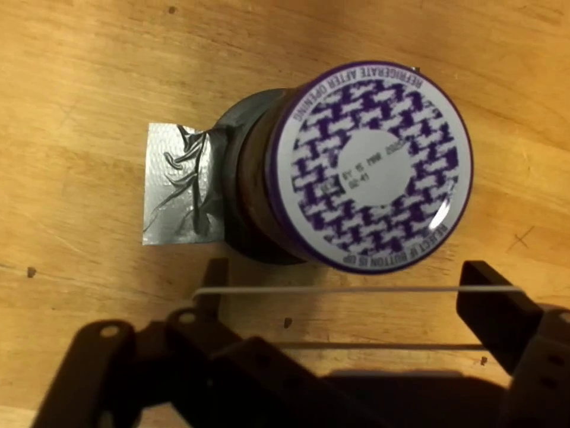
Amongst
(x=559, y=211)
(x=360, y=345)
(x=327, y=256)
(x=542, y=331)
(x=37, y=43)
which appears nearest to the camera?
(x=542, y=331)

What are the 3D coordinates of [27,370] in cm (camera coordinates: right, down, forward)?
(-14.9, 9.0, 24.4)

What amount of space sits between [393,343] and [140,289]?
0.540 feet

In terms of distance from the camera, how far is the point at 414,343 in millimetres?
290

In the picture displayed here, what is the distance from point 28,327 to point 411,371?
237 mm

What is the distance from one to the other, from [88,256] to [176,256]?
50 mm

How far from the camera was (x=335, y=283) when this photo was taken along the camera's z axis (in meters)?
0.278

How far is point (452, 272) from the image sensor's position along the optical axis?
0.293 m

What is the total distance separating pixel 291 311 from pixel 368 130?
16.5 cm

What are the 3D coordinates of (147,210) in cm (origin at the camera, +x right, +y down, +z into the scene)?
(-8.1, -0.2, 25.2)

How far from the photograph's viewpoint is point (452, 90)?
286 mm

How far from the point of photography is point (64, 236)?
244 millimetres

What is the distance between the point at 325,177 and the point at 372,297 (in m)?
0.170

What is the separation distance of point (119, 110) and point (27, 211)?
3.03 inches

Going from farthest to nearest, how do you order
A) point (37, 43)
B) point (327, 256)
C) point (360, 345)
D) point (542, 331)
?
point (360, 345)
point (37, 43)
point (327, 256)
point (542, 331)

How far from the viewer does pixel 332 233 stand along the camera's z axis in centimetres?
13.3

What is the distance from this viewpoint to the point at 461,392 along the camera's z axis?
9.3cm

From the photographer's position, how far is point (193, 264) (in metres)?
0.260

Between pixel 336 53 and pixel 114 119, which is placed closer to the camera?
pixel 114 119

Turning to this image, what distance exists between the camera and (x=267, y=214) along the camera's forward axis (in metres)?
0.145

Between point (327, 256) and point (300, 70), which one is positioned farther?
point (300, 70)

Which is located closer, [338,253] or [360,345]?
[338,253]

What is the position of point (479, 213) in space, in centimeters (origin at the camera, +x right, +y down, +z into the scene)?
(12.8, 0.0, 29.4)
